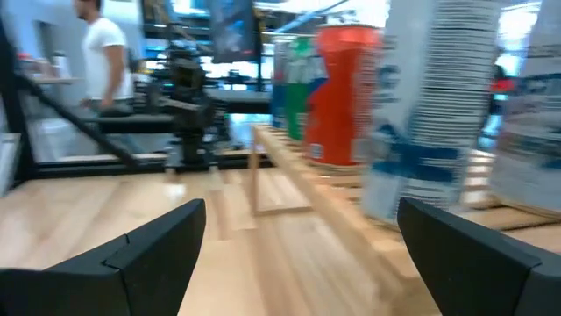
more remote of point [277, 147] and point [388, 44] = point [277, 147]
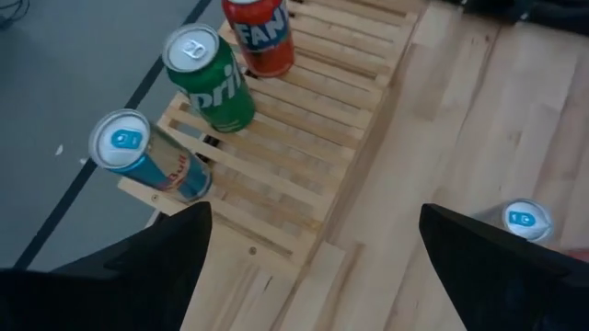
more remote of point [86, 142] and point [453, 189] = point [86, 142]
